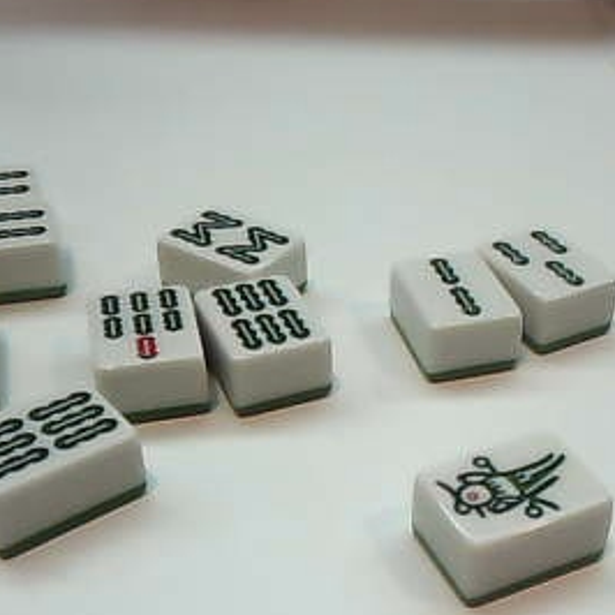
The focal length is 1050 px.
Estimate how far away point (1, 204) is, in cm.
38.4
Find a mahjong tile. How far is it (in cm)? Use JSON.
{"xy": [512, 514], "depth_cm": 26.3}
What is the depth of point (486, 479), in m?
0.27
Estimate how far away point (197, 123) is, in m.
0.50
